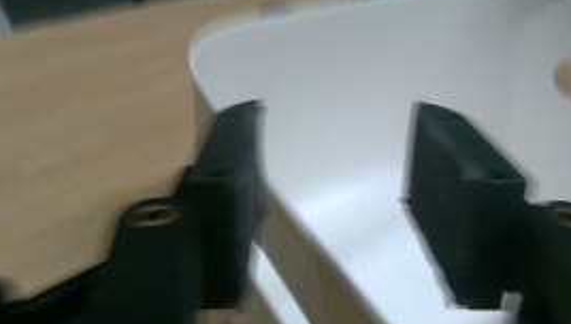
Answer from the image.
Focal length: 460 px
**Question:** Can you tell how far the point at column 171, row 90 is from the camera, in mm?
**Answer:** 409 mm

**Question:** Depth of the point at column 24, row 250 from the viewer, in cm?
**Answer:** 28.0 cm

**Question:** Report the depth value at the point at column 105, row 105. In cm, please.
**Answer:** 38.4 cm

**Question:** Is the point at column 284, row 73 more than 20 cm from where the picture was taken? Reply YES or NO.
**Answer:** YES

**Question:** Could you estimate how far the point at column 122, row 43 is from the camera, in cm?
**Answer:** 45.6 cm

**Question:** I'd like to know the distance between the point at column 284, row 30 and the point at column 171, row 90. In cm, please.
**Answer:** 20.2 cm

